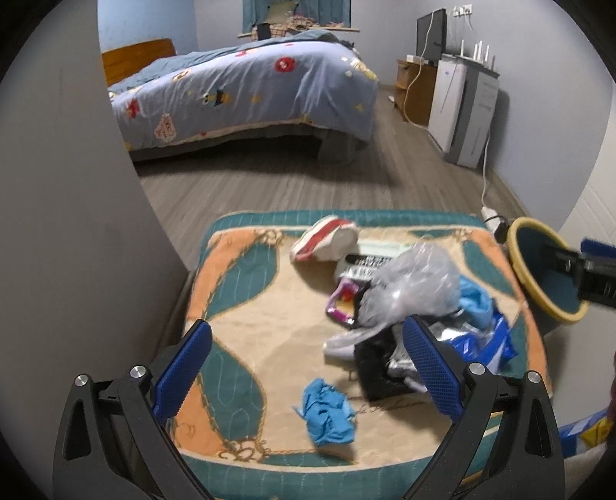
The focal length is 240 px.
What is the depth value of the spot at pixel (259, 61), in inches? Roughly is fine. Its depth is about 27 inches.
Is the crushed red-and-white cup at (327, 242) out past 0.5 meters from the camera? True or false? False.
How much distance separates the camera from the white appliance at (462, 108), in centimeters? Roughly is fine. Roughly 82 centimeters.
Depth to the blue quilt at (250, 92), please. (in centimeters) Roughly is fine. Estimated at 77 centimeters.
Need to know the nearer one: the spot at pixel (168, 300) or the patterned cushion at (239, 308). The patterned cushion at (239, 308) is in front.
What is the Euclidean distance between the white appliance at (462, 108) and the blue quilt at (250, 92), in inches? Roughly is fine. Roughly 39 inches.
